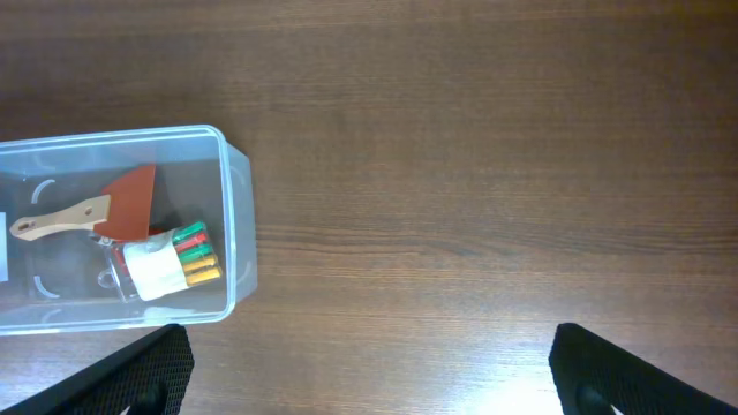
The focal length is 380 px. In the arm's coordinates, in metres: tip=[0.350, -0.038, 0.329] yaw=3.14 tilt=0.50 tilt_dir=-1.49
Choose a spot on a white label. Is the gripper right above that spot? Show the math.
White label: pixel (152, 259)
Where the gripper would land: (379, 256)
Gap right in the image ≈ -0.244 m
Gap up in the image ≈ -0.003 m
Image right, in the arm's axes = (cos(yaw), sin(yaw)) = (cos(3.14), sin(3.14)) = (-1.000, 0.002)
Image up, in the arm's axes = (-sin(yaw), cos(yaw)) = (-0.002, -1.000)
Move = gap right * image right + gap up * image up = -0.244 * (-1.000, 0.002) + (-0.003) * (-0.002, -1.000) = (0.244, 0.003) m
Goal = tip + move = (0.350, -0.038) + (0.244, 0.003) = (0.594, -0.035) m
Length of the move = sqrt(0.244^2 + 0.003^2) = 0.244 m
Lined up (within 0.02 m)? 0.244 >= 0.02, so no
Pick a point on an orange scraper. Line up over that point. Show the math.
Orange scraper: pixel (113, 213)
Where the gripper would land: (379, 256)
Gap right in the image ≈ -0.305 m
Gap up in the image ≈ 0.048 m
Image right, in the arm's axes = (cos(yaw), sin(yaw)) = (cos(3.14), sin(3.14)) = (-1.000, 0.002)
Image up, in the arm's axes = (-sin(yaw), cos(yaw)) = (-0.002, -1.000)
Move = gap right * image right + gap up * image up = -0.305 * (-1.000, 0.002) + 0.048 * (-0.002, -1.000) = (0.305, -0.049) m
Goal = tip + move = (0.350, -0.038) + (0.305, -0.049) = (0.655, -0.087) m
Length of the move = sqrt(0.305^2 + (-0.049)^2) = 0.309 m
Lined up before the move (within 0.02 m)? 0.309 >= 0.02, so no
